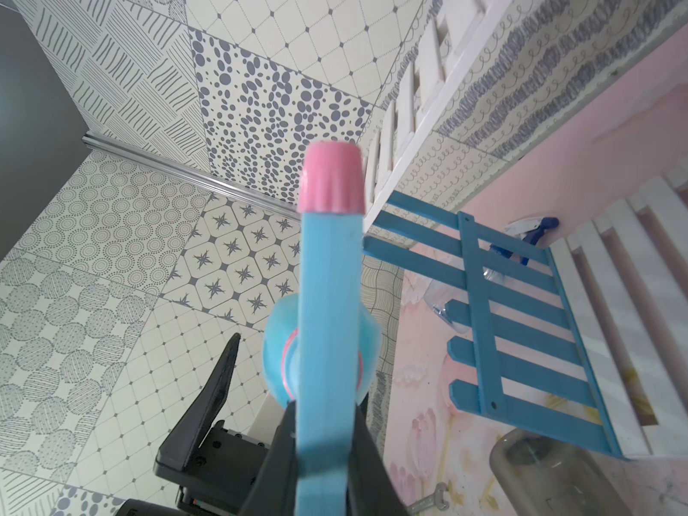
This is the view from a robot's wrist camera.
the spot at (185, 391) depth value:
617 mm
the spot at (547, 415) z-depth:
252 mm
viewer distance to the spot at (86, 299):
605 mm
camera depth of the spot at (316, 422):
67 mm
